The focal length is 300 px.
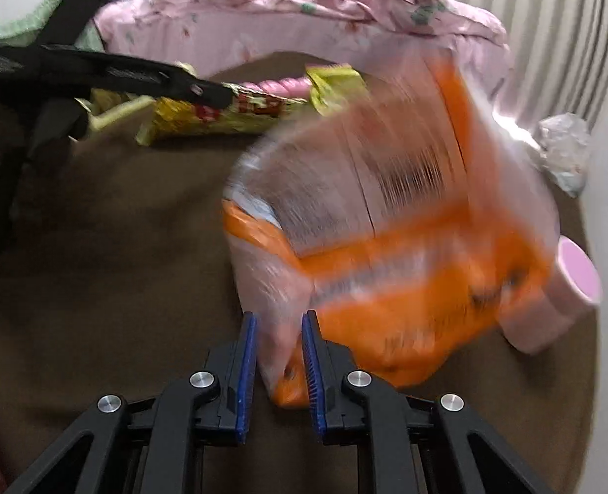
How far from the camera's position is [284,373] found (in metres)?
0.117

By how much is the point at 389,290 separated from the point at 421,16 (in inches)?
18.19

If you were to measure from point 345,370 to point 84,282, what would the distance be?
0.158m

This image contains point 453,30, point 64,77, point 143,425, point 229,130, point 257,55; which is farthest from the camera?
point 257,55

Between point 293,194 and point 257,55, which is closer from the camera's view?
point 293,194

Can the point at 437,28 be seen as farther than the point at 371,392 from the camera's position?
Yes

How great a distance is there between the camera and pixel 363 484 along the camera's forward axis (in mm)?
50

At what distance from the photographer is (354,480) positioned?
110mm

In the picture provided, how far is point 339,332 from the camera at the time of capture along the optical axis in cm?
12.3

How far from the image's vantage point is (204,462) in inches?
4.16

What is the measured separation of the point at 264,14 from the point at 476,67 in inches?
19.80

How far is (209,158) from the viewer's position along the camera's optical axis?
232mm

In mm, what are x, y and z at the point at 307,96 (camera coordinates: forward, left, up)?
(299, -6, 161)

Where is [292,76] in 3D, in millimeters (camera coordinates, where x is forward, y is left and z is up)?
(370, 12, 232)

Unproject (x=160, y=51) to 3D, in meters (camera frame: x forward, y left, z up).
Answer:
(0.872, 0.519, 0.735)

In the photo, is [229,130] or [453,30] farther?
[453,30]

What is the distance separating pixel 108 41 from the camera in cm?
108.4

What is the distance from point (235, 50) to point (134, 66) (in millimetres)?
698

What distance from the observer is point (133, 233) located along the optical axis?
6.94 inches

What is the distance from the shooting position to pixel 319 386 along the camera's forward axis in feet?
0.256

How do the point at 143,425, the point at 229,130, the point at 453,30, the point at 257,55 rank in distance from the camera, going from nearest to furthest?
1. the point at 143,425
2. the point at 229,130
3. the point at 453,30
4. the point at 257,55

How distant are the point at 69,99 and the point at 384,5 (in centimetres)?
50.4

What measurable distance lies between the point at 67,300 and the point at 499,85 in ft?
5.592
